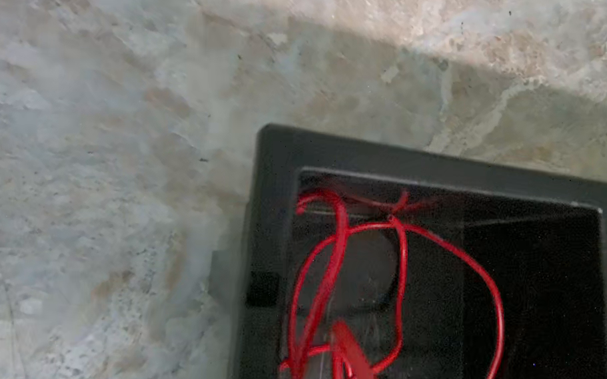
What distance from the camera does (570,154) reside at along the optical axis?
23.1 cm

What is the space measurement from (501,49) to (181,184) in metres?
0.173

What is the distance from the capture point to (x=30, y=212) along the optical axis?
0.167m

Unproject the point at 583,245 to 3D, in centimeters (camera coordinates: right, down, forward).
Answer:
(9.3, 1.8, 13.6)

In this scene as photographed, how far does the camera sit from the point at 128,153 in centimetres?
17.6

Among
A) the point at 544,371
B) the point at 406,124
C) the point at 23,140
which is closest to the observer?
the point at 544,371

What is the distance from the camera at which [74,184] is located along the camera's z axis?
0.171 metres

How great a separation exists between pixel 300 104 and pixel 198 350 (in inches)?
3.71

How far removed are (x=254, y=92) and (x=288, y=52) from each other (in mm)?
23

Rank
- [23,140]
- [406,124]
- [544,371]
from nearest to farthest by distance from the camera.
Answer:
[544,371] < [23,140] < [406,124]

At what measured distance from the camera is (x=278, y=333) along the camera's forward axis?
0.341 feet

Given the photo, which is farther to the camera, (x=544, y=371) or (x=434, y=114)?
(x=434, y=114)

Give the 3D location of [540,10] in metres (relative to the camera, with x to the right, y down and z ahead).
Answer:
(0.140, -0.099, 0.237)

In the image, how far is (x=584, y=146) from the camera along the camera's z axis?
0.768ft

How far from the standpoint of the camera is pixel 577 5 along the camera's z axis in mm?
246

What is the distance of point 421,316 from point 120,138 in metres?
0.135

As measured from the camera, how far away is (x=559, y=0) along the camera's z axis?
242 mm

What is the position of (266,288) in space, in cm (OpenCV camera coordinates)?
(-0.7, 1.9, 10.4)

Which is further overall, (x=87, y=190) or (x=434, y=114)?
(x=434, y=114)

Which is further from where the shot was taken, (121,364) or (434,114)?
(434,114)

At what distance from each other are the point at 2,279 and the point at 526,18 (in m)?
0.257

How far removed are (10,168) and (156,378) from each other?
0.263ft

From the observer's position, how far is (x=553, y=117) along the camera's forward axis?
9.07 inches
